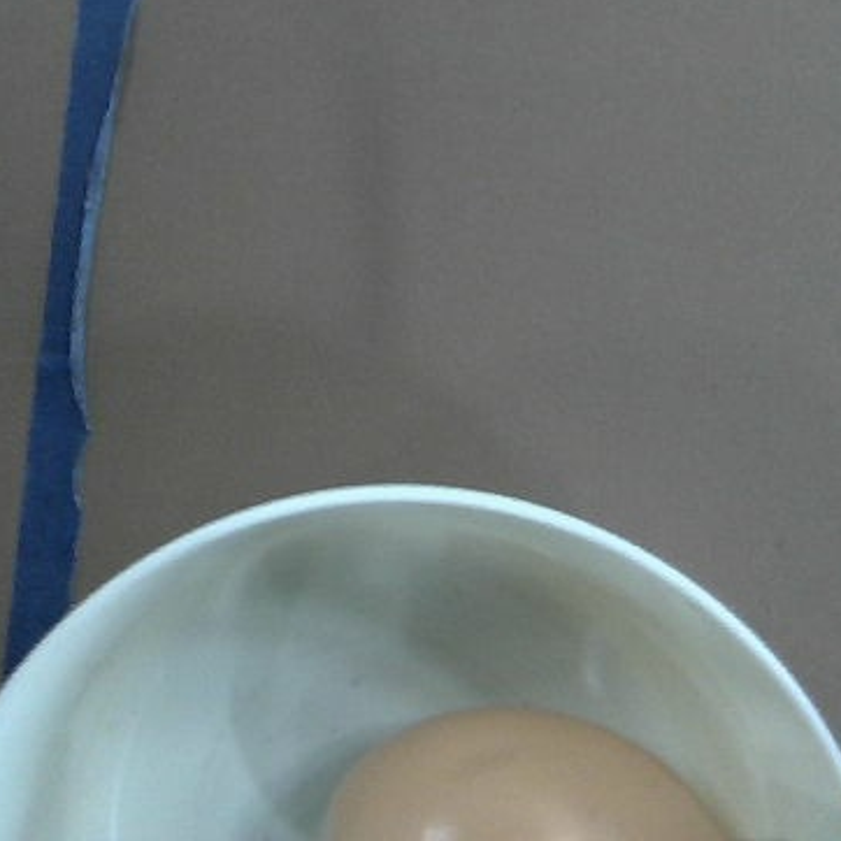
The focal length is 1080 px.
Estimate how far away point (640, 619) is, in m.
0.16
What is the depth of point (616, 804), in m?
0.15
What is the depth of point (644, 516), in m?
0.18
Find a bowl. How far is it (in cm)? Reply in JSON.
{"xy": [198, 702], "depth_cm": 16.3}
